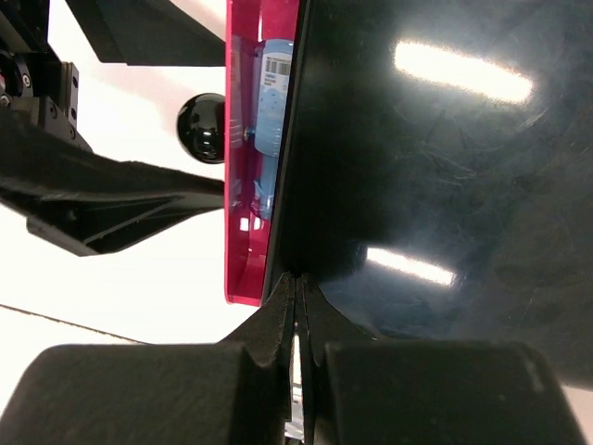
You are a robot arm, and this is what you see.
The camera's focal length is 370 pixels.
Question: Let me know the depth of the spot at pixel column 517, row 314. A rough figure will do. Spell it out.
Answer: One hundred forty-nine millimetres

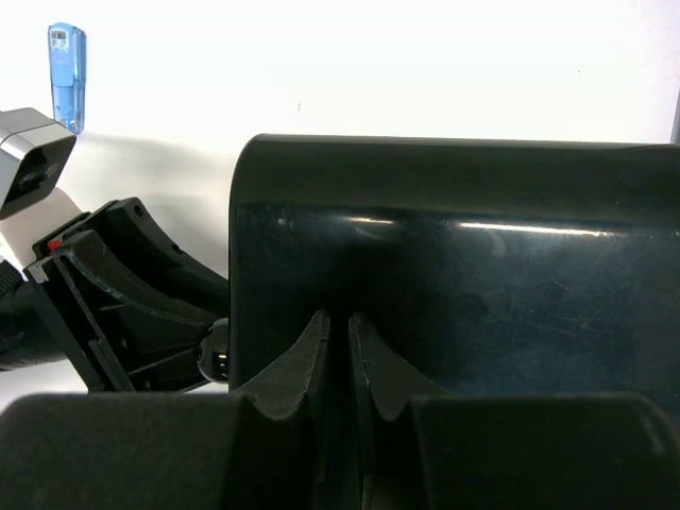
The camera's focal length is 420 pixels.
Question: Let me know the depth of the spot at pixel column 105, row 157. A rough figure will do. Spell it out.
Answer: Three hundred forty-seven millimetres

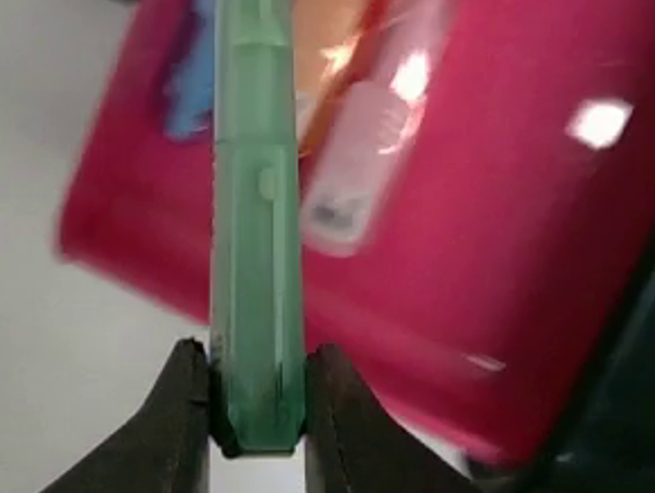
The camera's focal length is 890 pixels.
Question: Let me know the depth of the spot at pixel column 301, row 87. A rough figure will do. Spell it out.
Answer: Two hundred forty-five millimetres

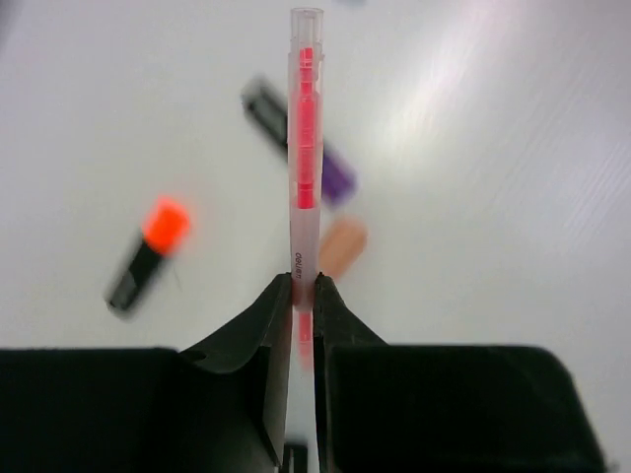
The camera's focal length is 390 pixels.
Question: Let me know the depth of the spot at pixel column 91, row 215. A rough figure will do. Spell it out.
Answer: Three hundred thirty-nine millimetres

